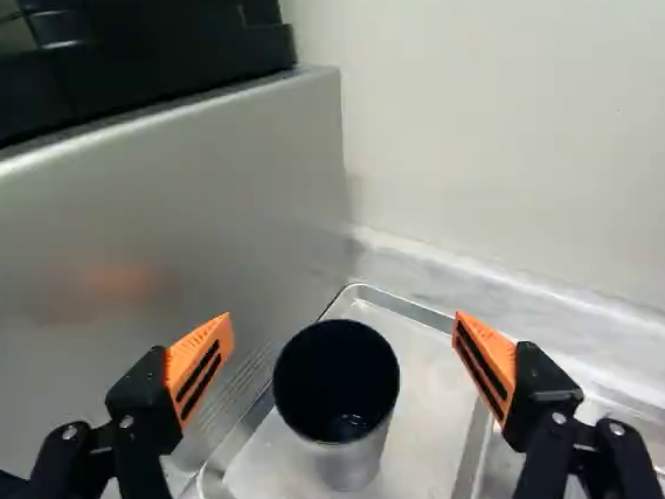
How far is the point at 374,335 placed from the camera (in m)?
0.212

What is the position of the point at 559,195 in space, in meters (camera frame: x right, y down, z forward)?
(0.241, -0.057, 0.288)

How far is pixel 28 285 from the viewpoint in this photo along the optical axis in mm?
132

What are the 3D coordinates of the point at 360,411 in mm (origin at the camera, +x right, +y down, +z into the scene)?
(29, 171, 285)

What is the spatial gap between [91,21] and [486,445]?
1.457 ft

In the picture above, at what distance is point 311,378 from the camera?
0.245 m

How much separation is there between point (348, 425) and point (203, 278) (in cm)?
21.4

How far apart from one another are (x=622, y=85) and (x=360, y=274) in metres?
0.366

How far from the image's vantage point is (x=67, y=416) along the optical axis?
161 millimetres

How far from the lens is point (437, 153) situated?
1.094 feet

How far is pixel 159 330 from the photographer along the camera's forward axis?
0.653 ft

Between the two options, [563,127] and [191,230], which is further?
[563,127]

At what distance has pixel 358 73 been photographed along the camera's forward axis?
1.091 feet

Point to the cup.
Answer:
(355, 462)

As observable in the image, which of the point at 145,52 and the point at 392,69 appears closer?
the point at 145,52

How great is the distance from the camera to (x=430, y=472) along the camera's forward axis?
275 mm

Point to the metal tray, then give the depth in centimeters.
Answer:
[429, 392], 34.6 centimeters

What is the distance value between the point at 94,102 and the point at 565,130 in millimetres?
366

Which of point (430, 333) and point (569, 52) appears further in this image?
point (430, 333)
